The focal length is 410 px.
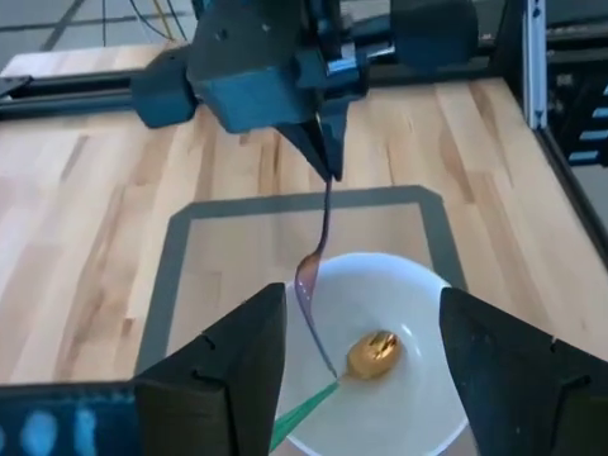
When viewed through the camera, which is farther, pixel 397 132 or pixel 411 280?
pixel 397 132

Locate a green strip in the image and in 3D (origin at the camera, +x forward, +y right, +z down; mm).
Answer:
(300, 412), at (254, -2, 115)

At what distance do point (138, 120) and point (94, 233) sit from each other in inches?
7.45

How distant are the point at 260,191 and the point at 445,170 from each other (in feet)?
0.692

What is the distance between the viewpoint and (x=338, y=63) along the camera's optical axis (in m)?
0.208

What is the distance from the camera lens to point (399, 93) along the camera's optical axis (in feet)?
1.811

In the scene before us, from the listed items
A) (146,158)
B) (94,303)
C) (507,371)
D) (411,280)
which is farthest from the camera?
(146,158)

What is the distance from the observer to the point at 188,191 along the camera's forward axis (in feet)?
1.573

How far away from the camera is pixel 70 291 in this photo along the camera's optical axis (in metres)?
0.413

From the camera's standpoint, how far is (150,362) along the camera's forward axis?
0.359 m

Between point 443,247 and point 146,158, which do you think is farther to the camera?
point 146,158

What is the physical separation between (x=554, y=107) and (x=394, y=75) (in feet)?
0.818

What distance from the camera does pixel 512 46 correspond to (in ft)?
1.674

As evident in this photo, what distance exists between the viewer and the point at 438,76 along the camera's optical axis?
1.813ft

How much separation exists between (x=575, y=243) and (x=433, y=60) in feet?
0.958

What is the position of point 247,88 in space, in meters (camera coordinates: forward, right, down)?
(0.159, -0.021, -0.053)

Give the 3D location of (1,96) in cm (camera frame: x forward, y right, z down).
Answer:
(60.6, -42.7, -18.6)

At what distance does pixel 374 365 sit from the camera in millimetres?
304
